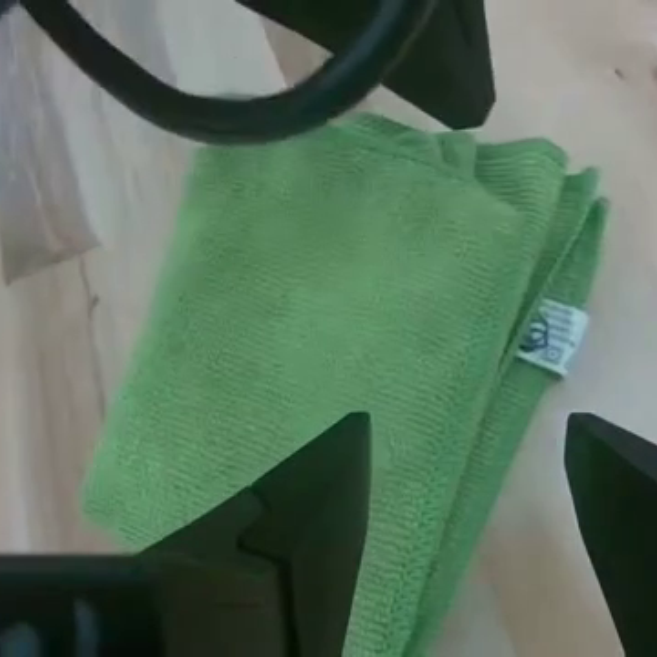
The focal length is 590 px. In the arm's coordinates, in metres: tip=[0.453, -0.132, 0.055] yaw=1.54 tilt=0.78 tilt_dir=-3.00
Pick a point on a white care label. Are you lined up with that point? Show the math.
White care label: at (553, 334)
Where the gripper would land, going straight down: (486, 485)
Offset right in the image ≈ 0.023 m
Offset up in the image ≈ 0.045 m
Image right, in the arm's axes = (cos(yaw), sin(yaw)) = (cos(1.54), sin(1.54)) = (0.031, 1.000)
Image up, in the arm's axes = (-sin(yaw), cos(yaw)) = (-1.000, 0.031)
Move = offset right × image right + offset up × image up = 0.023 × (0.031, 1.000) + 0.045 × (-1.000, 0.031) = (-0.044, 0.024) m
Target = tip + move = (0.453, -0.132) + (-0.044, 0.024) = (0.409, -0.108) m
Distance to move = √((-0.044)² + 0.024²) = 0.050 m
Lined up (within 0.02 m)? 0.050 ≥ 0.02, so no
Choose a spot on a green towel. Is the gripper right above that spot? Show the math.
Green towel: at (380, 239)
Where the gripper would land, going straight down: (486, 485)
Offset right in the image ≈ -0.025 m
Offset up in the image ≈ 0.065 m
Image right, in the arm's axes = (cos(yaw), sin(yaw)) = (cos(1.54), sin(1.54)) = (0.031, 1.000)
Image up, in the arm's axes = (-sin(yaw), cos(yaw)) = (-1.000, 0.031)
Move = offset right × image right + offset up × image up = -0.025 × (0.031, 1.000) + 0.065 × (-1.000, 0.031) = (-0.066, -0.023) m
Target = tip + move = (0.453, -0.132) + (-0.066, -0.023) = (0.387, -0.155) m
Distance to move = √((-0.066)² + (-0.023)²) = 0.070 m
Lined up (within 0.02 m)? 0.070 ≥ 0.02, so no
